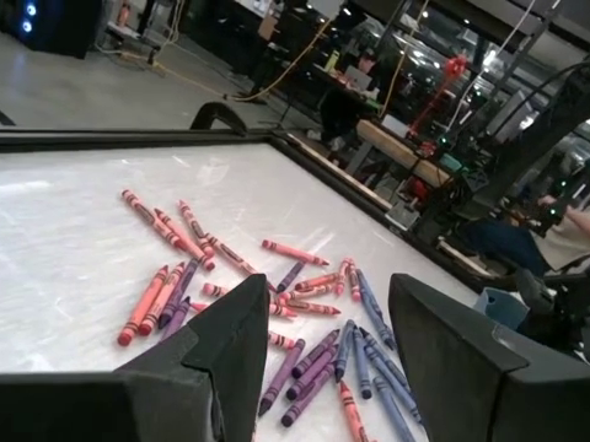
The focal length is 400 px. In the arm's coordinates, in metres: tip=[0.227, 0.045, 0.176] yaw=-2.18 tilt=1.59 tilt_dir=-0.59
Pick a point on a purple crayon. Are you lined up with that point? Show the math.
Purple crayon: pixel (293, 356)
Going straight down, the gripper lands: below the picture
Error right in the picture ≈ 0.063 m
Error up in the picture ≈ 0.161 m
Picture right, in the arm's axes = (cos(yaw), sin(yaw)) = (cos(-2.18), sin(-2.18)) = (-0.572, -0.820)
Picture up, in the arm's axes = (-sin(yaw), cos(yaw)) = (0.820, -0.572)
Move = error right × picture right + error up × picture up = 0.063 × (-0.572, -0.820) + 0.161 × (0.820, -0.572) = (0.096, -0.144) m
New position = tip + move = (0.227, 0.045) + (0.096, -0.144) = (0.323, -0.099) m
Distance to move = √(0.096² + (-0.144)²) = 0.173 m
Lined up (within 0.02 m)? 0.173 ≥ 0.02, so no
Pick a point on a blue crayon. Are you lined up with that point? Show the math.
Blue crayon: pixel (382, 387)
Going straight down, the gripper lands: below the picture
Error right in the picture ≈ 0.154 m
Error up in the picture ≈ 0.182 m
Picture right, in the arm's axes = (cos(yaw), sin(yaw)) = (cos(-2.18), sin(-2.18)) = (-0.572, -0.820)
Picture up, in the arm's axes = (-sin(yaw), cos(yaw)) = (0.820, -0.572)
Move = error right × picture right + error up × picture up = 0.154 × (-0.572, -0.820) + 0.182 × (0.820, -0.572) = (0.061, -0.230) m
New position = tip + move = (0.227, 0.045) + (0.061, -0.230) = (0.288, -0.185) m
Distance to move = √(0.061² + (-0.230)²) = 0.238 m
Lined up (within 0.02 m)? 0.238 ≥ 0.02, so no
